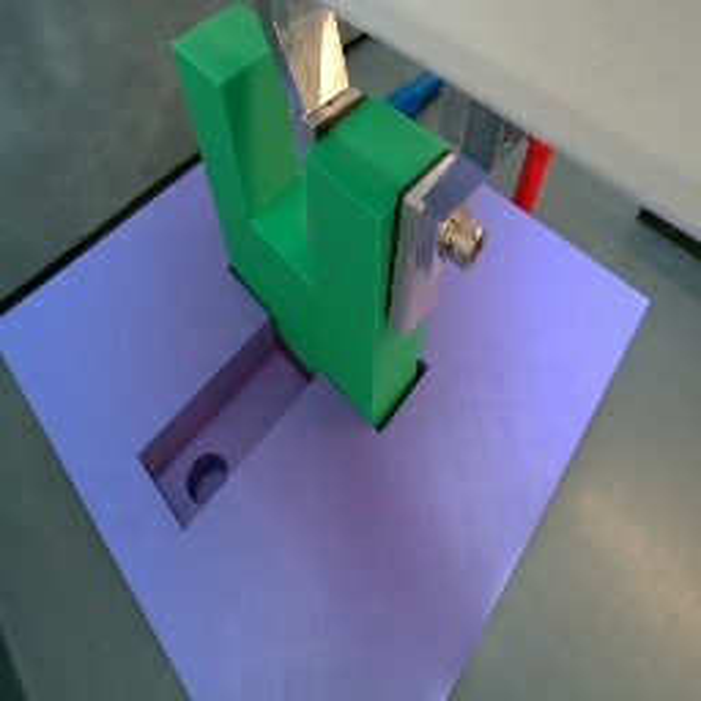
### From this vantage point, how far off is the spot at pixel (431,239)?
10.9 cm

### Where along the depth axis is the spot at pixel (121,264), counting from the camera?
22.4 cm

### Would the spot at pixel (187,45) be more than 7 cm from the camera in this shot?
yes

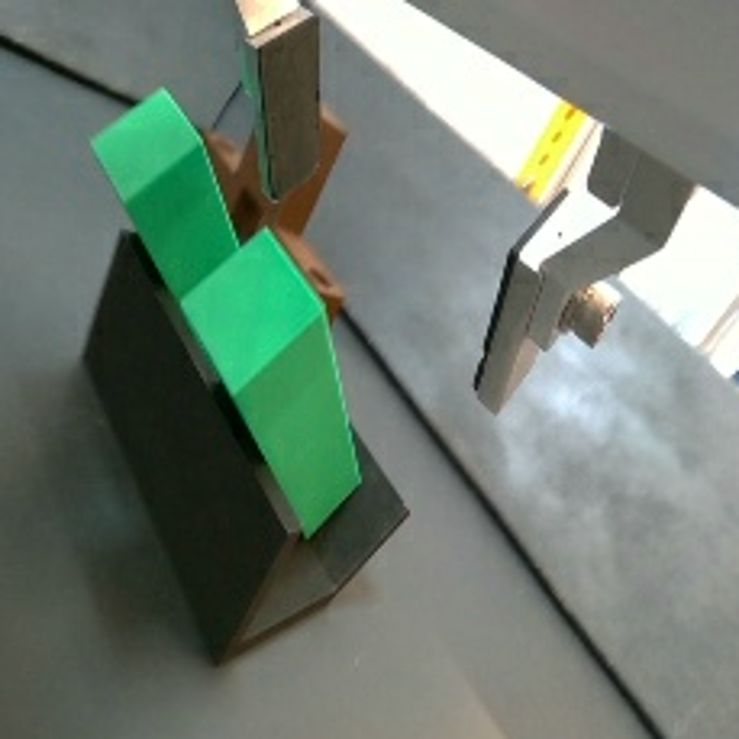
### From this vantage point, how far off is the spot at pixel (169,56)?
47.1 cm

### Where along the depth axis is the spot at pixel (227,459), counting from the camera?
15.7 cm

### Would the spot at pixel (179,582) be more than 9 cm from the camera in this shot?
yes

